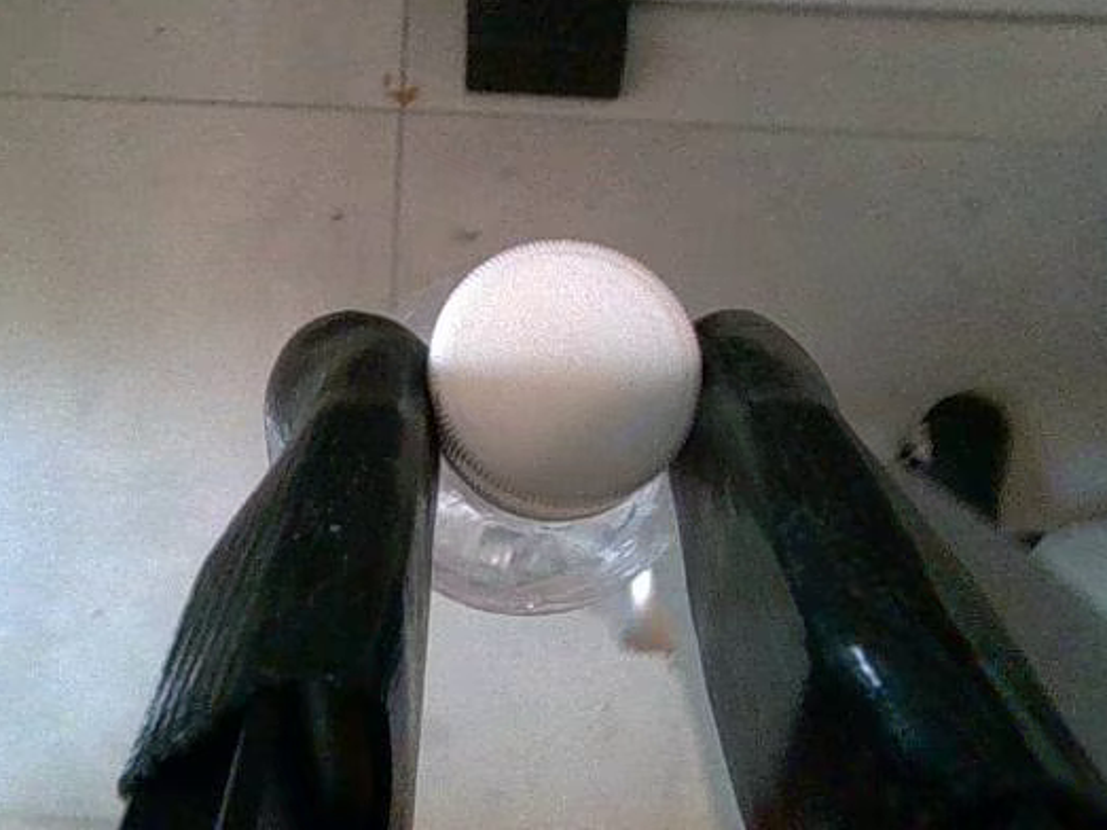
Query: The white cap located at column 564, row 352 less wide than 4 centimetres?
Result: yes
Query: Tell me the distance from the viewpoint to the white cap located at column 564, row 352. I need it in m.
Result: The white cap located at column 564, row 352 sits about 0.088 metres away.
